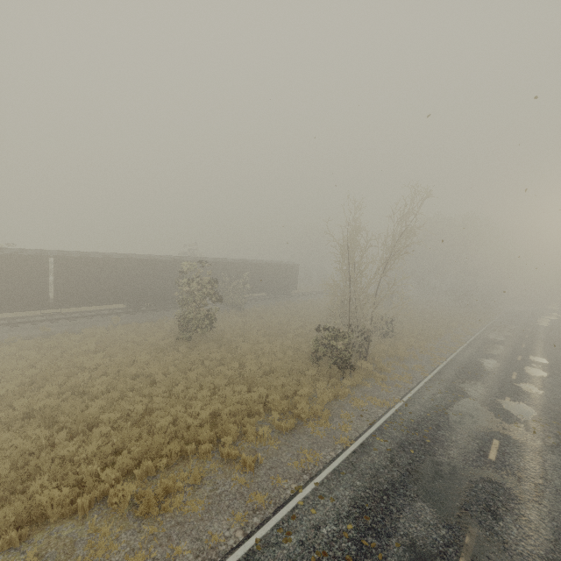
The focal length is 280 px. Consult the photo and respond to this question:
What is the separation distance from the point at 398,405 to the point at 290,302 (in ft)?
78.6

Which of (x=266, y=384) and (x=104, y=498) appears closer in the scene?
(x=104, y=498)

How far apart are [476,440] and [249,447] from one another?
28.2 feet

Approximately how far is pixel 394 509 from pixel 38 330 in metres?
22.0

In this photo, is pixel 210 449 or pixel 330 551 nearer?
pixel 330 551

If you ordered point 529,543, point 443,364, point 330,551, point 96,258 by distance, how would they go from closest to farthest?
point 330,551
point 529,543
point 443,364
point 96,258

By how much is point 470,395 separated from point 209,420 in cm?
1297

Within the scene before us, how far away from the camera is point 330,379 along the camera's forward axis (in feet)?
49.0

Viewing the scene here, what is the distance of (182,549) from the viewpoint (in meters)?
6.29

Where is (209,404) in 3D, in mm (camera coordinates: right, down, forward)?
(-3130, 5434, 12289)

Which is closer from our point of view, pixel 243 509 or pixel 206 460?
pixel 243 509

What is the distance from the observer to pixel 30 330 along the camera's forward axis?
59.7ft

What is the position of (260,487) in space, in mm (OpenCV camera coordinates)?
(-569, 5976, 8086)

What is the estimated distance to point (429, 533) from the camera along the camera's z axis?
6848 millimetres

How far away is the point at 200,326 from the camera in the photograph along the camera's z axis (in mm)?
19531

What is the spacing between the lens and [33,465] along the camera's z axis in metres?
7.94

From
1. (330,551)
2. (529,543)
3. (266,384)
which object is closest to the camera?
(330,551)

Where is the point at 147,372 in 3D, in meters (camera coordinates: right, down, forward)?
(-6.83, 4.76, 14.43)

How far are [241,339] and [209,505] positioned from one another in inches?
517

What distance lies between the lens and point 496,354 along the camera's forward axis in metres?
21.8

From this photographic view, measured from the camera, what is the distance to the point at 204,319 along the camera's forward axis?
18375mm
